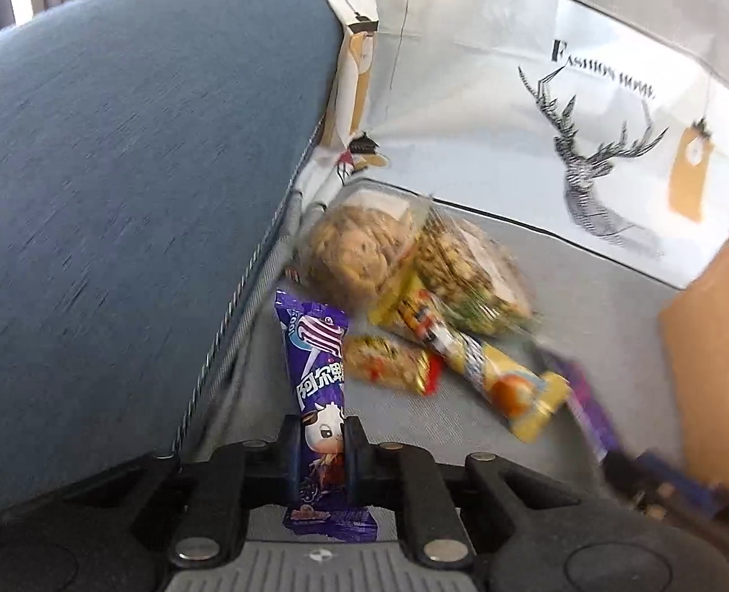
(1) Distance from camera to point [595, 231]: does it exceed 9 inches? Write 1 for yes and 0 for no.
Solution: 1
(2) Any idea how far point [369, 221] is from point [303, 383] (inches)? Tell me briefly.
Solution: roughly 4.0 inches
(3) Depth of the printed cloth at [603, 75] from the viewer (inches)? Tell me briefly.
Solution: About 13.8 inches.
